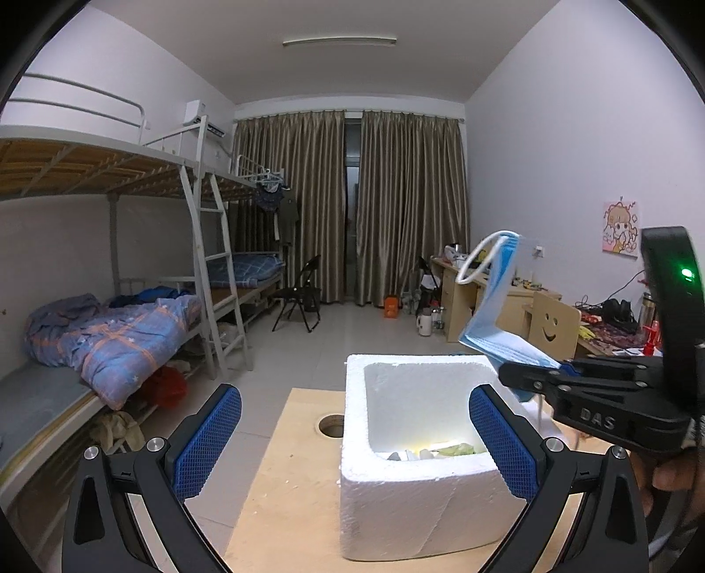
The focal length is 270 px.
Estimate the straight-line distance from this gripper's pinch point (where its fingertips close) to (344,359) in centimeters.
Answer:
209.5

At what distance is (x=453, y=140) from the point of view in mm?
3024

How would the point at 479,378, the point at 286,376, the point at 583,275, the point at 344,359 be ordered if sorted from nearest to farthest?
the point at 479,378 → the point at 583,275 → the point at 286,376 → the point at 344,359

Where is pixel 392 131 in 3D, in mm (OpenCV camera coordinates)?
(509, -2321, 3037)

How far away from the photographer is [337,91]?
2.88m

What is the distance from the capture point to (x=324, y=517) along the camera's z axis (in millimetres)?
236

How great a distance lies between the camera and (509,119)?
1.89 m

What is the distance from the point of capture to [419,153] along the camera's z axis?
308.8 centimetres

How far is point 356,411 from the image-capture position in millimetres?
201

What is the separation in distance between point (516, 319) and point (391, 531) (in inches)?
67.30

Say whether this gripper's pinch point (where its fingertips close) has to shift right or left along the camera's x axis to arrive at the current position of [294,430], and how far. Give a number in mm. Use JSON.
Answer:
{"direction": "left", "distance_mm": 93}

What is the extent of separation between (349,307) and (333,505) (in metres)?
3.31

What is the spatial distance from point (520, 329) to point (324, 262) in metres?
2.59

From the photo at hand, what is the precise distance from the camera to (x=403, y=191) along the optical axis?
327.4cm

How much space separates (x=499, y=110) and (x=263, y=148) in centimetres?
303.6

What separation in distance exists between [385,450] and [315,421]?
14.3cm

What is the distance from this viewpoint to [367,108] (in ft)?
9.81

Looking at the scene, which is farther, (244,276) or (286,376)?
(244,276)

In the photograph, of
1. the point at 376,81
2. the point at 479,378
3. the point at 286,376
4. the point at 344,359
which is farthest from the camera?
the point at 376,81

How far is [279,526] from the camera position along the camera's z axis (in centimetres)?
21.7

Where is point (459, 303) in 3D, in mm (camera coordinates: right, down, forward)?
(978, -26, 2403)

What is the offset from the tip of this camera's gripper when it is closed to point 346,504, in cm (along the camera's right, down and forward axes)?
(-0.5, 9.7, 1.6)

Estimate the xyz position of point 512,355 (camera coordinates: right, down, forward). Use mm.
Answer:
(115, 36, 172)

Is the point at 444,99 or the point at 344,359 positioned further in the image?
the point at 444,99

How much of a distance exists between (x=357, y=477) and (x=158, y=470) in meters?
0.12

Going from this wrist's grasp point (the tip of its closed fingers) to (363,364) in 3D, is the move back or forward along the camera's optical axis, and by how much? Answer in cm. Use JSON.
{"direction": "forward", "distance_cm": 14.9}

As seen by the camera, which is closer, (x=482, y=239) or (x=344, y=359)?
(x=344, y=359)
